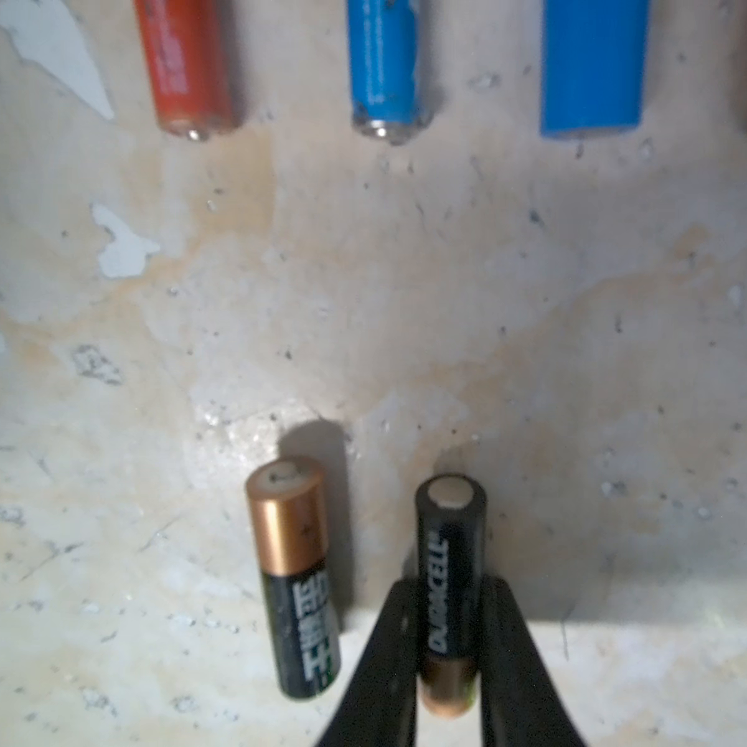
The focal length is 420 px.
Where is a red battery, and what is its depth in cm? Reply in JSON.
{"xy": [190, 64], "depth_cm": 5.8}
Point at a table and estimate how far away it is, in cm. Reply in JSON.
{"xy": [662, 388], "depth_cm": 7.9}
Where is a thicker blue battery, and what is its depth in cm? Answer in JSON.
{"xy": [594, 64], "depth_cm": 5.4}
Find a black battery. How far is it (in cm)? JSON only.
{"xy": [452, 537], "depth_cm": 7.5}
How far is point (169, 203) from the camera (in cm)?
7.2
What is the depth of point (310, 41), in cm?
6.4
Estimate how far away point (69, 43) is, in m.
0.07
